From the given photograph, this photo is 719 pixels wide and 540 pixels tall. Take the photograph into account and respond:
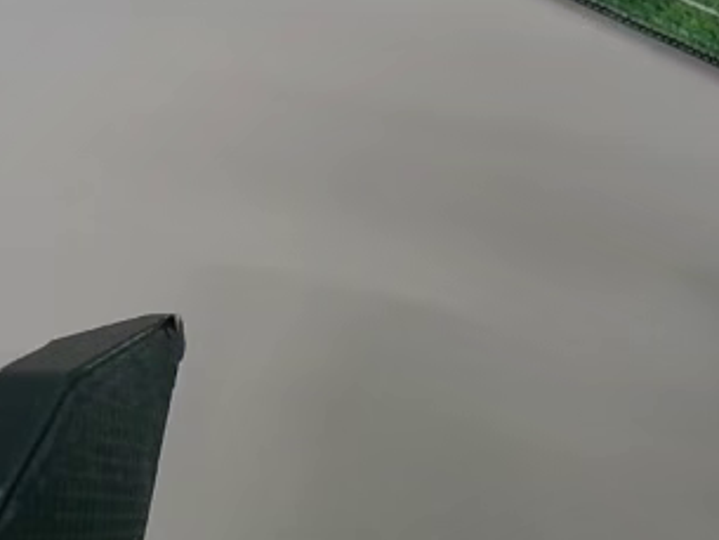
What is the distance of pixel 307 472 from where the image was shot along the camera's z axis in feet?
0.409

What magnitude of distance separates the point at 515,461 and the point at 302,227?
55 mm

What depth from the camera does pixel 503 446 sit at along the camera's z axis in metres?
0.127

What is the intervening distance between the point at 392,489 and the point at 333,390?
0.018 m

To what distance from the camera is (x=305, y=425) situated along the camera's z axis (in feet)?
0.427

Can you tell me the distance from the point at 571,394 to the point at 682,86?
0.270 ft

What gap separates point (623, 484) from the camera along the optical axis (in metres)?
0.122

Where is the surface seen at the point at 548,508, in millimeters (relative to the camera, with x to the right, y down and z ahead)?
(25, 31, 120)

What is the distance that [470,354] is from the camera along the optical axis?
138 mm

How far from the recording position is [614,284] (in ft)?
0.483

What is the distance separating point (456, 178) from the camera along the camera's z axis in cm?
16.6

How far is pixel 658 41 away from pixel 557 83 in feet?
0.091

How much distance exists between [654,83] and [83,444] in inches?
5.71

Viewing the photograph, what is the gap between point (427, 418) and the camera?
0.428ft

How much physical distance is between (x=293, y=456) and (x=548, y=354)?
41mm

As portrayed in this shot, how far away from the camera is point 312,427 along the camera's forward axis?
13.0cm

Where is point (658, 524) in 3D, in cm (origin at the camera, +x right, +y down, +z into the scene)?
(3.9, 3.3, 11.7)

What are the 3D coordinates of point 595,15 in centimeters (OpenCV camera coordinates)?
(5.1, -5.6, 20.1)
